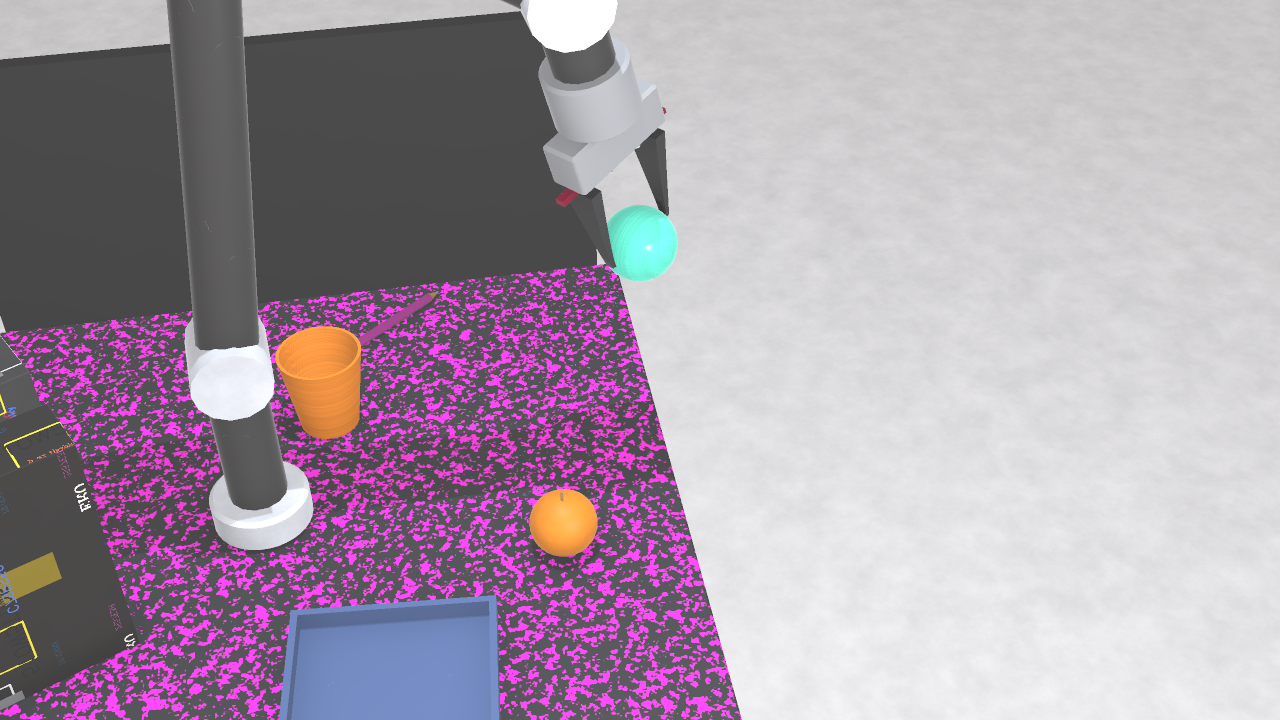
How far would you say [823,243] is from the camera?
2.99 m

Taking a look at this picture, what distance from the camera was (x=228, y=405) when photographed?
1313 millimetres

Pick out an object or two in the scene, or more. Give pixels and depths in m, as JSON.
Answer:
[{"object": "ball", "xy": [642, 242], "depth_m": 1.345}]

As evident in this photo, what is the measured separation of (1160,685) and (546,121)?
1139 millimetres

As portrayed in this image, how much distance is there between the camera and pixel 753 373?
270.4cm

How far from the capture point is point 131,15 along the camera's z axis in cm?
374.3

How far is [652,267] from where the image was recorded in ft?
4.45

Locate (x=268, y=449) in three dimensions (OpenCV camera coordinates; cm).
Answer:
(-32.1, 7.7, 137.5)

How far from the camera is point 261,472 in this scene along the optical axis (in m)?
1.38

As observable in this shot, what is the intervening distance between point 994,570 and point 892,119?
1281mm

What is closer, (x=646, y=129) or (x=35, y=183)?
(x=646, y=129)

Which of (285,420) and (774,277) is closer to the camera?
(285,420)

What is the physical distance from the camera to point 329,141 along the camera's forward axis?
6.082ft

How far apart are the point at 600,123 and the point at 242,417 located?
0.39 meters

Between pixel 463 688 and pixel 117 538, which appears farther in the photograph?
pixel 117 538

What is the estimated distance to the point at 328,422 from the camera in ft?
4.96

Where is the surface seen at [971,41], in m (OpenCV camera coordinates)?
(0.748, -0.719, 3.592)

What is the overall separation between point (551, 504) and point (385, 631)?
0.580 ft
